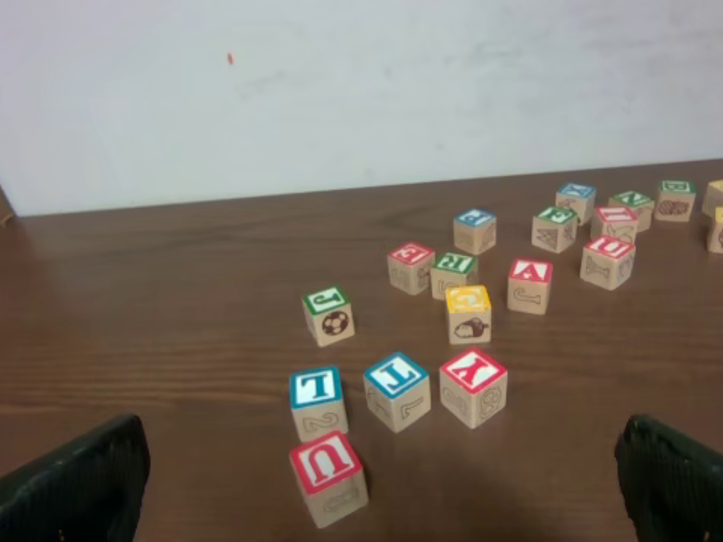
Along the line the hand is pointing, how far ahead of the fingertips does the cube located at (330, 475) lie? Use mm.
Roughly 102 millimeters.
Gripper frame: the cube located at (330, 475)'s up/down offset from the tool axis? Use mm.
125 millimeters down.
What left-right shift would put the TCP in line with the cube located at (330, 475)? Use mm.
23 millimeters to the left.
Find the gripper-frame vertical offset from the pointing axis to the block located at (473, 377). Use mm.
110 millimeters down.
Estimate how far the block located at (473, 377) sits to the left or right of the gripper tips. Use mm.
56 millimeters to the right.
